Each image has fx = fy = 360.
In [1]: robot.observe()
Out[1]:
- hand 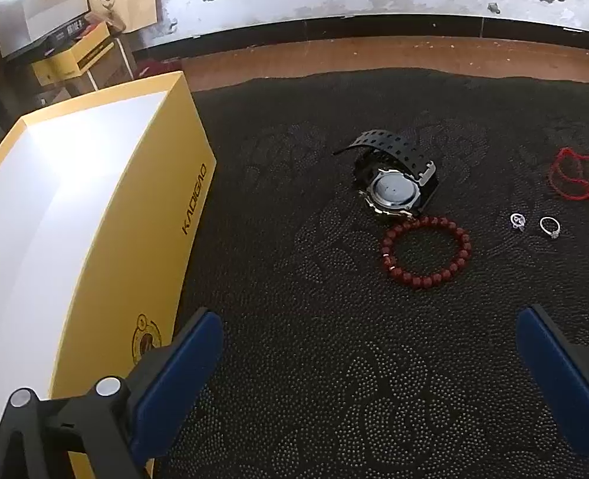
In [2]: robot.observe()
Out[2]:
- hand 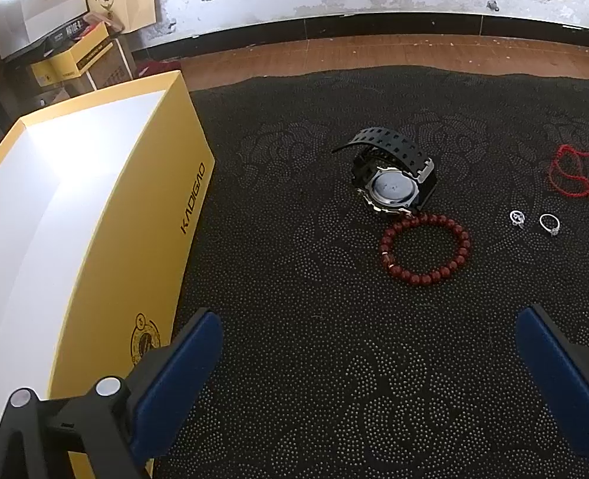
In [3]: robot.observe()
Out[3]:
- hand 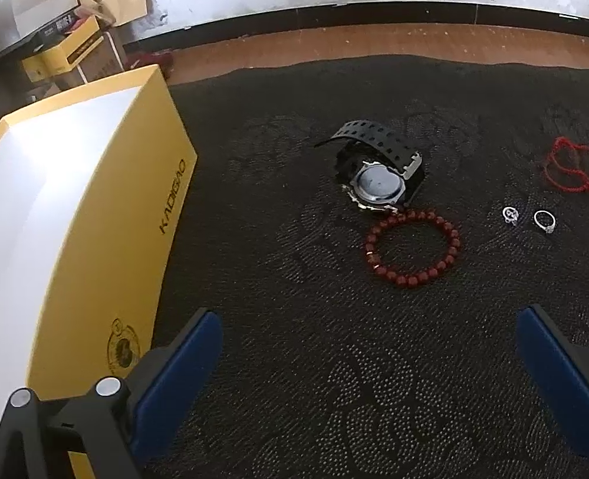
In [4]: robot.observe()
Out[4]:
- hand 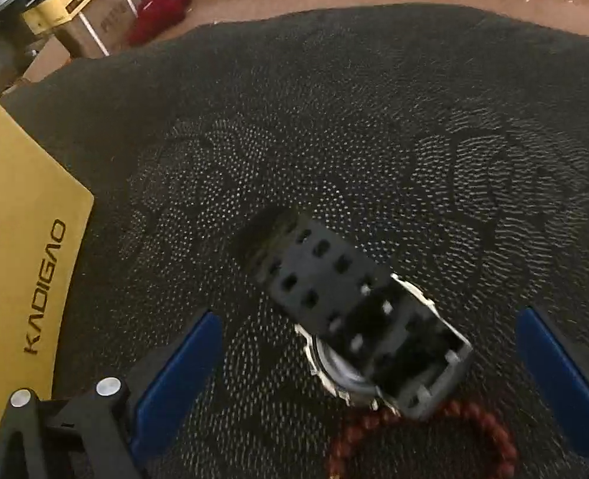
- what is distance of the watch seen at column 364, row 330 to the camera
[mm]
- 79 millimetres
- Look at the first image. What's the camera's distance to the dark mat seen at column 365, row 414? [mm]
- 205 millimetres
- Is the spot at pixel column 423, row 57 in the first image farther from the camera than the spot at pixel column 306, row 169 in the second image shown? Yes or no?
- Yes
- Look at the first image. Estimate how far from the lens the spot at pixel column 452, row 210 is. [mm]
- 277 millimetres
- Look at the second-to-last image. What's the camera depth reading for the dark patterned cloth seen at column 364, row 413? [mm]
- 197 millimetres
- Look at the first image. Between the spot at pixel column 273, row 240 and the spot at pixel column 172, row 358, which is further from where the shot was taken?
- The spot at pixel column 273, row 240
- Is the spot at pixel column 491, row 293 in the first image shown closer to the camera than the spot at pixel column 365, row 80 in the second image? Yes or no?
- Yes
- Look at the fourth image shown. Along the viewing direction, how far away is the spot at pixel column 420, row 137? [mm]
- 164 millimetres
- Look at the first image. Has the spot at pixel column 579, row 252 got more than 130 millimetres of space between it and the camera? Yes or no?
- Yes
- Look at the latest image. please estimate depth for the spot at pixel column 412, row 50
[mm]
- 190 millimetres
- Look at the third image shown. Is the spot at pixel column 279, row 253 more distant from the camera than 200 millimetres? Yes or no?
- Yes
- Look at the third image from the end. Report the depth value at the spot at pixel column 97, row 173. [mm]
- 384 millimetres
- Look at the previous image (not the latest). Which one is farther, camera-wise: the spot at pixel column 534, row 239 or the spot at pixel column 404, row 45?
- The spot at pixel column 404, row 45
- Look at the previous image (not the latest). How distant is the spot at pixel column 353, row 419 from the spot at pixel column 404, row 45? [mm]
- 1387 millimetres
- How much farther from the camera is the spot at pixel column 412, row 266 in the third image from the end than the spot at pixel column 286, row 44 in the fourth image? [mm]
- 37 millimetres
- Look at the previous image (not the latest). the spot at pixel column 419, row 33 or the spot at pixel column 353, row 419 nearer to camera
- The spot at pixel column 353, row 419
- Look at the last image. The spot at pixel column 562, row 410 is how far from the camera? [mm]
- 67 millimetres
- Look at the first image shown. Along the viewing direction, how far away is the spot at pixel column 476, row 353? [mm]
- 210 millimetres
